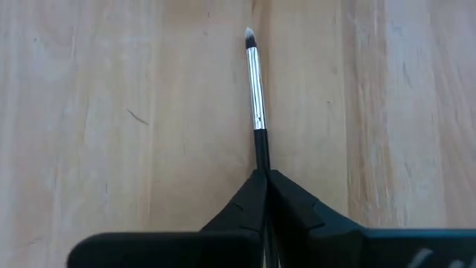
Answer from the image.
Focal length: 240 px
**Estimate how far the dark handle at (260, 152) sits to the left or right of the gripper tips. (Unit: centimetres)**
Left by 0.1 cm.

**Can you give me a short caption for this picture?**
Gripper over a thin brush on a wooden surface

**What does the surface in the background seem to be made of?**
Light-coloured wood

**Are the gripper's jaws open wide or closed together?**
They look closed together, or nearly so.

